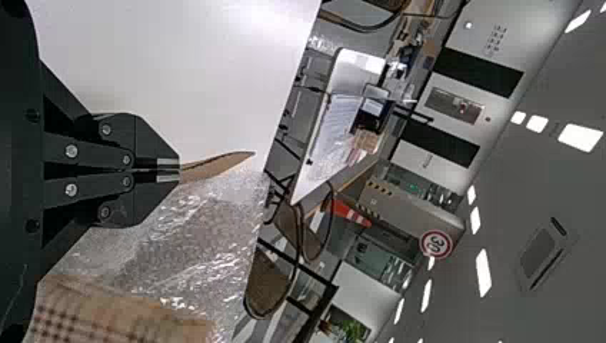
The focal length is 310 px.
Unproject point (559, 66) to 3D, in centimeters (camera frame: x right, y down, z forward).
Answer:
(561.2, -228.1, 671.0)

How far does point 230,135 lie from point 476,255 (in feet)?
20.921

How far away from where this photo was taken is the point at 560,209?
3629 millimetres

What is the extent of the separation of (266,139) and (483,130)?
1024.5cm

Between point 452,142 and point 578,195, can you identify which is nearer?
point 578,195

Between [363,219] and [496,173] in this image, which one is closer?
[363,219]

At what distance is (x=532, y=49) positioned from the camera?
823.7 centimetres

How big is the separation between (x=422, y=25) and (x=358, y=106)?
395.8cm

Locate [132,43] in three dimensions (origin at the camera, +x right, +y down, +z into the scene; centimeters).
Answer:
(-15.6, -11.6, 27.9)

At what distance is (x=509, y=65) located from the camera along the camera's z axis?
8545 millimetres

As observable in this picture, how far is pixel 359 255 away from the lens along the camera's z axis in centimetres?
1081.8

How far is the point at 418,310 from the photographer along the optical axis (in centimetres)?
768.1

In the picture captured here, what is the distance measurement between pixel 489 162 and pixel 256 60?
9.881 m

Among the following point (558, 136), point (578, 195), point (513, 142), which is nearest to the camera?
point (578, 195)

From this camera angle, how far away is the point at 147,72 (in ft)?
1.000

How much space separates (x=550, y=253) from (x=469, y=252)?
305.9 cm

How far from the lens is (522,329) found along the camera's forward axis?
3.166 meters

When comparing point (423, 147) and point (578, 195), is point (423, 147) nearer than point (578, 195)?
No

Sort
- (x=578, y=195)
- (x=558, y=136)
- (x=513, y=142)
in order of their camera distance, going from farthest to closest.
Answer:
(x=513, y=142)
(x=558, y=136)
(x=578, y=195)

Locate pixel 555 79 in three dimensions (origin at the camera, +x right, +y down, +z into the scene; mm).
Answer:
(5383, -1950, 6545)

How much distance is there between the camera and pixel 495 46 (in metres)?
8.617

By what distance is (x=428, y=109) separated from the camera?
981.0 centimetres

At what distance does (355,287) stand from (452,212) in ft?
13.047
